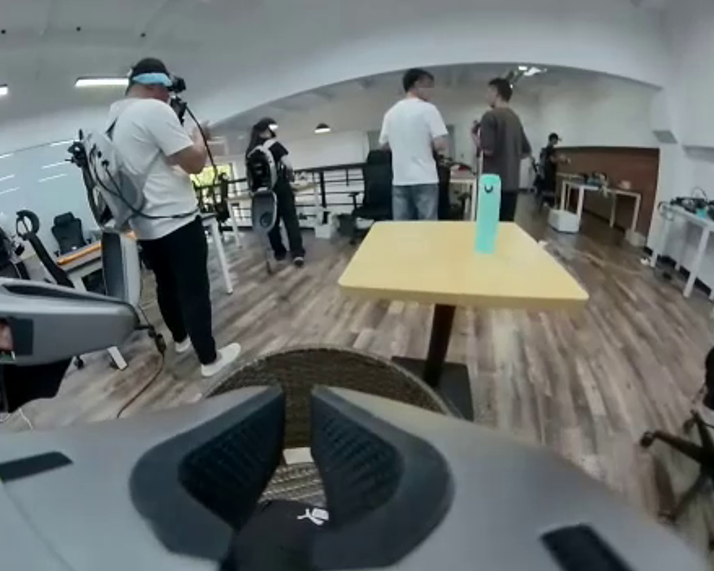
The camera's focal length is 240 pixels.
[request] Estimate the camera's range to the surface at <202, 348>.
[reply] 1.097 m
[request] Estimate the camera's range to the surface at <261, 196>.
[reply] 2.206 m
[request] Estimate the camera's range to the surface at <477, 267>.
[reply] 0.671 m
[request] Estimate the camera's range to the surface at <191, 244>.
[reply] 0.909 m
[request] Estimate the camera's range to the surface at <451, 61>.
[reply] 2.233 m
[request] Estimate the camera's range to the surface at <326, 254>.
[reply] 2.834 m
